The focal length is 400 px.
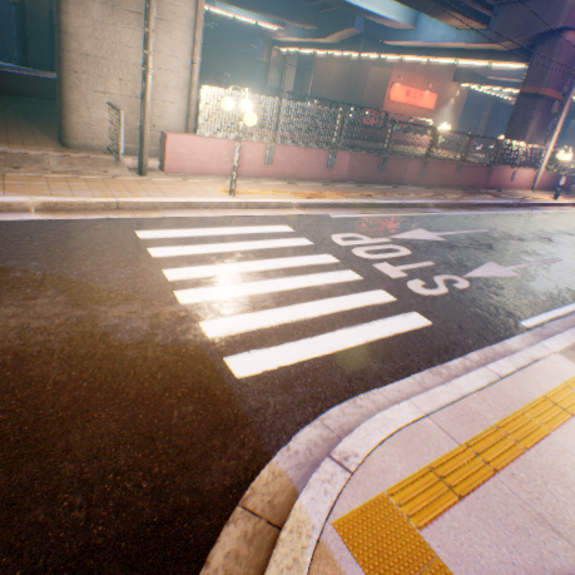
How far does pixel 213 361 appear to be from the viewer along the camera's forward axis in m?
4.38

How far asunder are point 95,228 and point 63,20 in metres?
5.64

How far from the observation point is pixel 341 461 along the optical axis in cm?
325

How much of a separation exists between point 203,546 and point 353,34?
36.3m

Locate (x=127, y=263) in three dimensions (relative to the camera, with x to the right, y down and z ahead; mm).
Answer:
(-2328, -379, 5981)

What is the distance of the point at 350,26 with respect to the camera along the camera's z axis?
2953 cm

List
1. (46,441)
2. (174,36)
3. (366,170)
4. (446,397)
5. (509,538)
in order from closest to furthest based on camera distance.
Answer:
1. (509,538)
2. (46,441)
3. (446,397)
4. (174,36)
5. (366,170)

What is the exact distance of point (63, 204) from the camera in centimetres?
723

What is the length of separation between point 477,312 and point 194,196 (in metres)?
6.19

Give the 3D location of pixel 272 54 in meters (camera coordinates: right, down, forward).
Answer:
(-1.58, -25.49, 41.32)

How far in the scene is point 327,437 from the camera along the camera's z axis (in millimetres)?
3700

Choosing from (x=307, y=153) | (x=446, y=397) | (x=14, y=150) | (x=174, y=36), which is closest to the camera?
(x=446, y=397)

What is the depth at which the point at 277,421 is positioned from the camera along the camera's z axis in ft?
12.5

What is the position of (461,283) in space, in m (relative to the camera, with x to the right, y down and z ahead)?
(3.33, -0.10, 7.50)

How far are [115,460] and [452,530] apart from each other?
2.46 meters

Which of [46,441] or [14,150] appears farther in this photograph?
[14,150]

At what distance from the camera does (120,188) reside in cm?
842

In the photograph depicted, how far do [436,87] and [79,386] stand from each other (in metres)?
44.1

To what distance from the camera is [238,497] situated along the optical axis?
311cm

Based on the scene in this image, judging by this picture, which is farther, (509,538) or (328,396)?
(328,396)

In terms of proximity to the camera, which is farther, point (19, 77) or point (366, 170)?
point (19, 77)

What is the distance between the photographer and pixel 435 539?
9.27 ft

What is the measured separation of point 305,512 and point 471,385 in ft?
8.08
